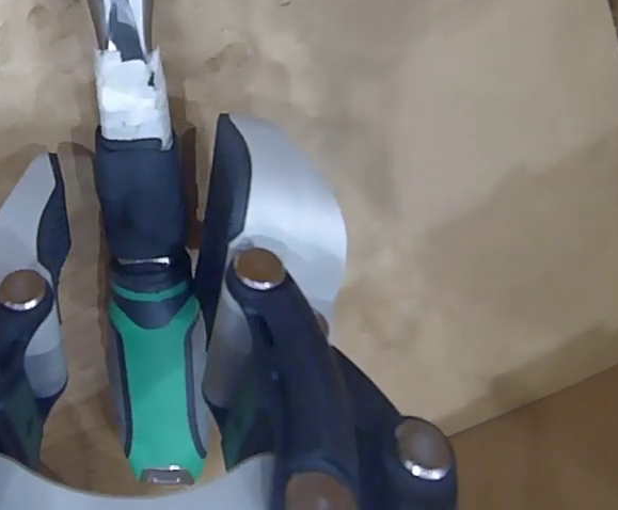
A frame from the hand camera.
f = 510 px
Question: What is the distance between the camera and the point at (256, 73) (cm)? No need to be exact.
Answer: Close to 13cm.

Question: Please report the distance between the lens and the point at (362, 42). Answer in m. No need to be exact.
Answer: About 0.13m from the camera.

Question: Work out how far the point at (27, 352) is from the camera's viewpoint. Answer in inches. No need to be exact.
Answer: 3in or so.

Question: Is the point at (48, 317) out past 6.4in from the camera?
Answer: No.

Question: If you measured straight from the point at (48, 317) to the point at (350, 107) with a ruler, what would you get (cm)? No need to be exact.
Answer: I'd say 9cm.

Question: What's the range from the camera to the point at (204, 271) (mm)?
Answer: Its depth is about 115mm.

